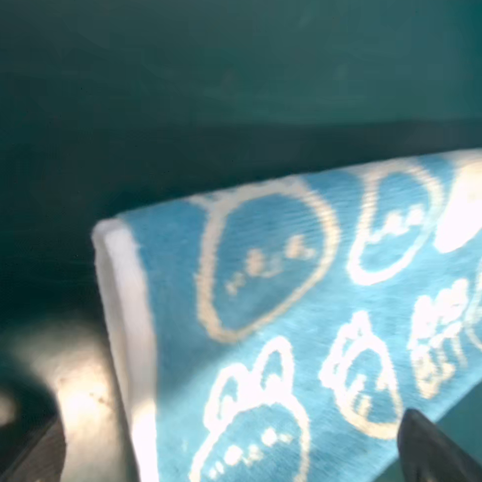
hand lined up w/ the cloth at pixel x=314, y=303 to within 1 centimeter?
no

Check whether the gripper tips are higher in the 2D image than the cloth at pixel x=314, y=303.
no

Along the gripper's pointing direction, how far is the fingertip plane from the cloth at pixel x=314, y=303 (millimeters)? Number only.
32

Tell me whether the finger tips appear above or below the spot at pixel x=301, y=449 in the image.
above

